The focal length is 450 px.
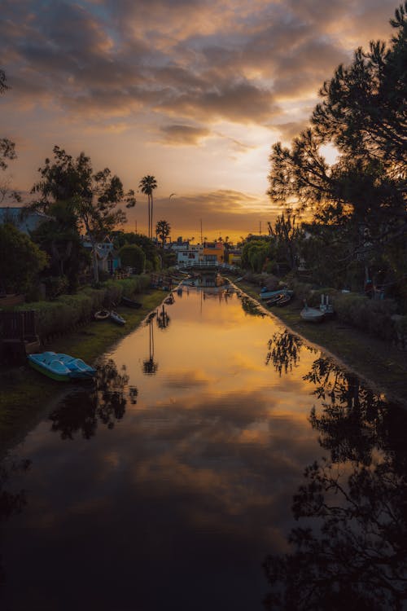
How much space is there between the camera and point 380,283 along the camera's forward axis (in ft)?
124

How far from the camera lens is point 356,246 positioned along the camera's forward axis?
51.6 ft

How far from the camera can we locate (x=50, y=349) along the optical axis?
2353 cm

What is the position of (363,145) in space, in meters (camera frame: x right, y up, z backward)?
(5.56, 5.56, -15.55)

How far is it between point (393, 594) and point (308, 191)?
13266mm

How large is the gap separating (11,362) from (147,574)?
15.1m

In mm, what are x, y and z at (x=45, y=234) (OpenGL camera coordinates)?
(-15041, 6802, -42719)

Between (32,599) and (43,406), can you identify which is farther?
(43,406)

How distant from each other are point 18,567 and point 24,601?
0.81 meters

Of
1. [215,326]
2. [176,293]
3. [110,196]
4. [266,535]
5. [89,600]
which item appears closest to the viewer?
[89,600]

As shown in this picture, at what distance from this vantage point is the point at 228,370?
71.7 ft

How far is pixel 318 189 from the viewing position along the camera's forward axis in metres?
16.6

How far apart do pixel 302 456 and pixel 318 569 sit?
14.5 ft

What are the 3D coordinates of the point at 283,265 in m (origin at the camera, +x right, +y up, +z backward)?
(13.98, 6.88, -78.00)

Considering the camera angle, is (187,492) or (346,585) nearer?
(346,585)

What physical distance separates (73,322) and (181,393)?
13.5 m

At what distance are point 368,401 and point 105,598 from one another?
41.8ft

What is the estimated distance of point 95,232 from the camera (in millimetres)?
49219

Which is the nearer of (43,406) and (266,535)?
(266,535)

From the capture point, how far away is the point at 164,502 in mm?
9578

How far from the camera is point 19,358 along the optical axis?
2027cm

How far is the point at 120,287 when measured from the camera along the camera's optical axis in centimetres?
4488

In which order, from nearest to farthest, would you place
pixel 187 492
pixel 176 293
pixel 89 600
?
pixel 89 600, pixel 187 492, pixel 176 293
